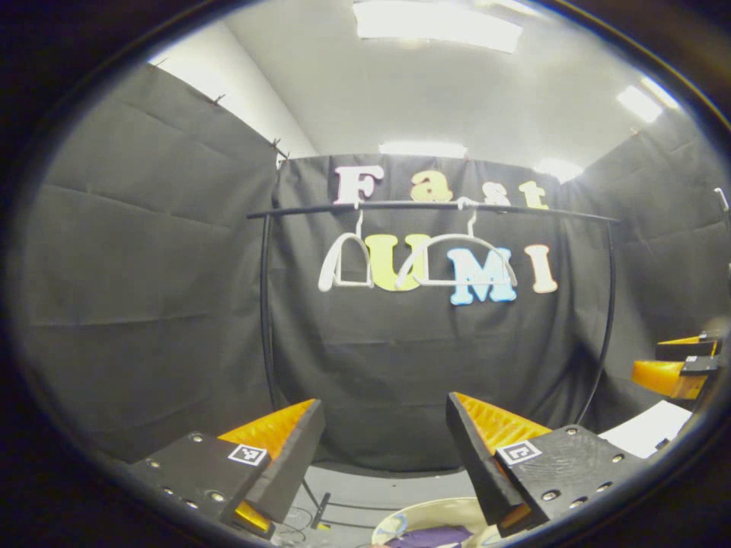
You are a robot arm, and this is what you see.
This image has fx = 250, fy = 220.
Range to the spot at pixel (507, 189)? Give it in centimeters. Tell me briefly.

Depth: 111.7 cm.

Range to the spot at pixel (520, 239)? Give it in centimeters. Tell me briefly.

Depth: 103.3 cm.

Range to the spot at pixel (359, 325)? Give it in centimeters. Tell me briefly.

Depth: 107.0 cm.

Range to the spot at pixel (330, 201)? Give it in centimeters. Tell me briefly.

Depth: 126.1 cm.

